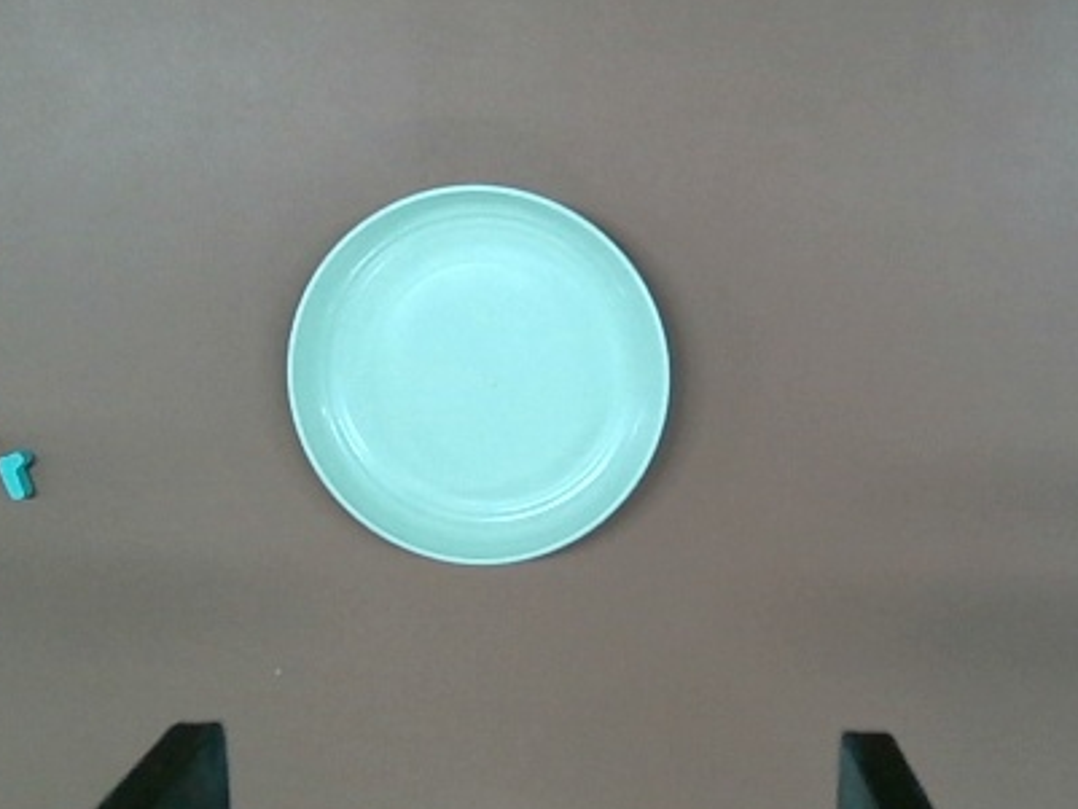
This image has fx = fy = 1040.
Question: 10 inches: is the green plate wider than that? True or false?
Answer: false

